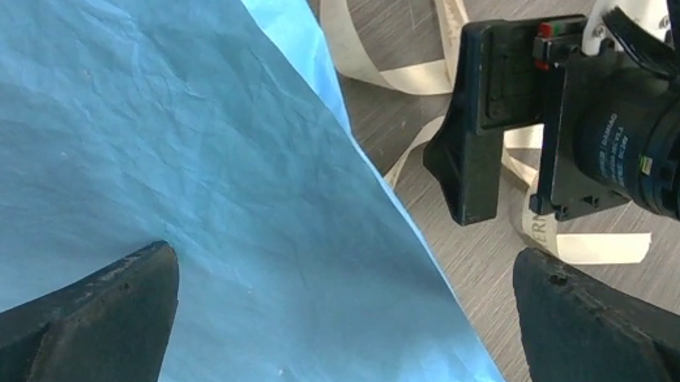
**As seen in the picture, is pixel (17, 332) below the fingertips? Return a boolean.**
True

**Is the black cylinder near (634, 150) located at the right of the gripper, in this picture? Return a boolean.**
True

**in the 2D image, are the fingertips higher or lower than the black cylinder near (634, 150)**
Lower

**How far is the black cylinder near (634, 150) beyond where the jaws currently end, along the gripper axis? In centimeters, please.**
Around 7.4 cm

